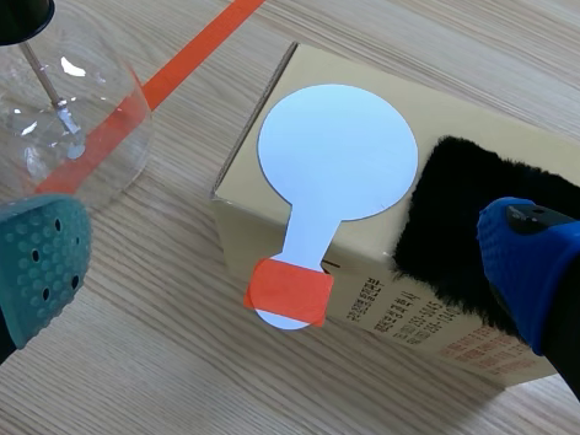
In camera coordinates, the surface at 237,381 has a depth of 273mm.
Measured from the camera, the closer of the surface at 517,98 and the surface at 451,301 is the surface at 451,301.
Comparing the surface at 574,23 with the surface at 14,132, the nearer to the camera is the surface at 14,132.
